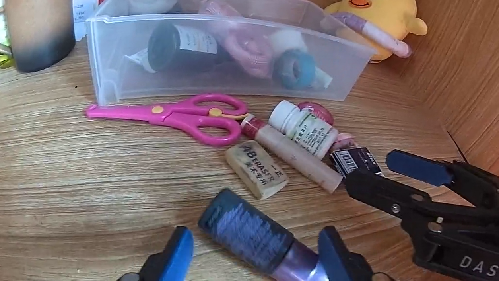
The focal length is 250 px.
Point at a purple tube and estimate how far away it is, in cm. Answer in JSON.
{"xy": [257, 240], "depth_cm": 11.0}
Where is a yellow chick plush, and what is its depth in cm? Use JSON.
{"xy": [380, 16], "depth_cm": 30.0}
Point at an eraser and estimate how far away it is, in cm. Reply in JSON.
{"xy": [257, 171], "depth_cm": 15.5}
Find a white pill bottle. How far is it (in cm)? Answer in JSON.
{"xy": [302, 129], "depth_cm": 17.2}
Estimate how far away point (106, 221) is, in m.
0.119
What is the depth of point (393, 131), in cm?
25.8
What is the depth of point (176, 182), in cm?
14.7
